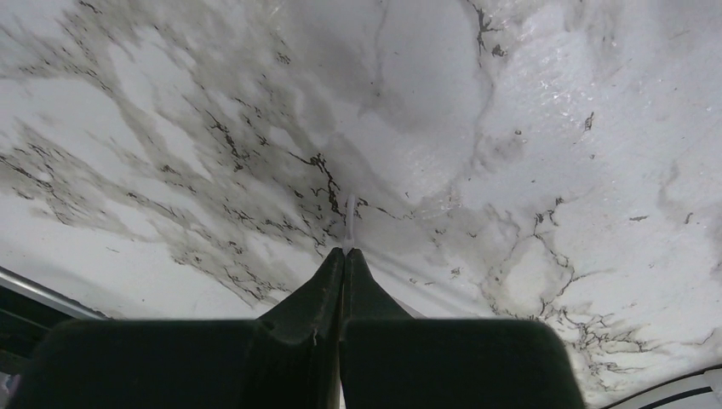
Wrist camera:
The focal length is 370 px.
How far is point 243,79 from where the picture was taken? Approximately 11.1 cm
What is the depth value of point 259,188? Approximately 13.8 cm
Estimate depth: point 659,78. Approximately 10.9 cm
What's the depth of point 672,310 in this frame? Approximately 18.7 cm
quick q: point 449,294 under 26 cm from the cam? Yes
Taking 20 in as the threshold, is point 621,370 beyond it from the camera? No
